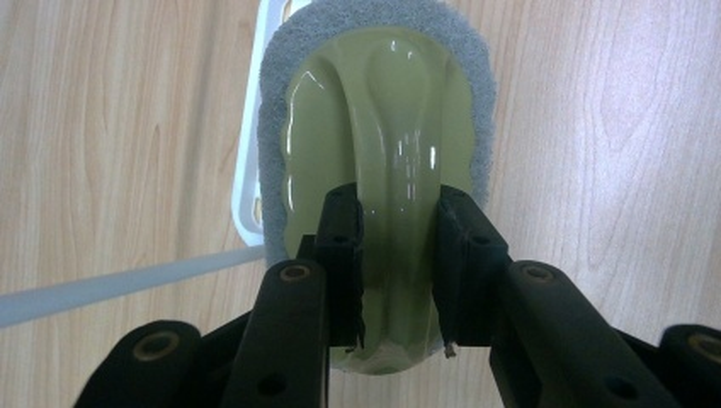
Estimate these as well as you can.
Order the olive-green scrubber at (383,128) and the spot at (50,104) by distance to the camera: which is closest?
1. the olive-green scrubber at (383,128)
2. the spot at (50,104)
1
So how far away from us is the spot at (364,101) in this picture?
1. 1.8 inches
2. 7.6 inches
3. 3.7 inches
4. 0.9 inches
3
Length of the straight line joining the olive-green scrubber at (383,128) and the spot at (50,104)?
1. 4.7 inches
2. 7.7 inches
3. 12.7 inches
3
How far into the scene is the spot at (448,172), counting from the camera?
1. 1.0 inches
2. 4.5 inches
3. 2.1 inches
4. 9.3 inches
2
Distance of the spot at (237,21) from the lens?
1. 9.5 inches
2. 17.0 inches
1
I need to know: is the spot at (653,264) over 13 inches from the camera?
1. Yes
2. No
2
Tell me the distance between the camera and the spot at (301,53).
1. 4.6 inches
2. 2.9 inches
1
